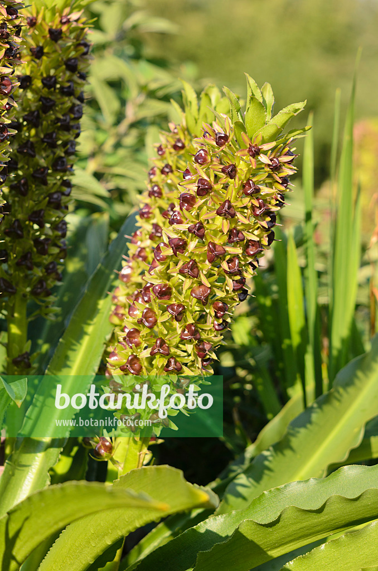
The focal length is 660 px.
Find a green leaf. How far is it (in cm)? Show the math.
Location: (344, 253)
Edge pixels: (330, 381), (353, 79)
Size in the image = √((353 - 330)² + (381 - 79)²) = 303 px
Real size ≈ 25.8 cm
Depth = focal length × real size / size in the image = 660 × 25.8 / 303 = 56.2 cm
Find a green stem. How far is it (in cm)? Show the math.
Location: (17, 331)
Edge pixels: (12, 374), (20, 294)
Size in the image = √((20 - 12)² + (374 - 294)²) = 80 px
Real size ≈ 5.3 cm
Depth = focal length × real size / size in the image = 660 × 5.3 / 80 = 43.7 cm
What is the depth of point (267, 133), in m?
0.33
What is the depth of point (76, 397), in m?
0.42
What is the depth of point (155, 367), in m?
0.36
